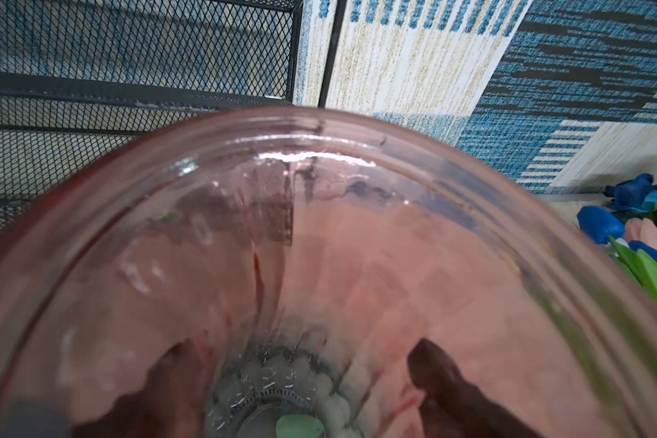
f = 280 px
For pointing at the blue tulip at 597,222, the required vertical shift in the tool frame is down.
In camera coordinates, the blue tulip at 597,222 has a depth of 31.4 cm.
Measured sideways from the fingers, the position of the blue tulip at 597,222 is 33.9 cm to the right.
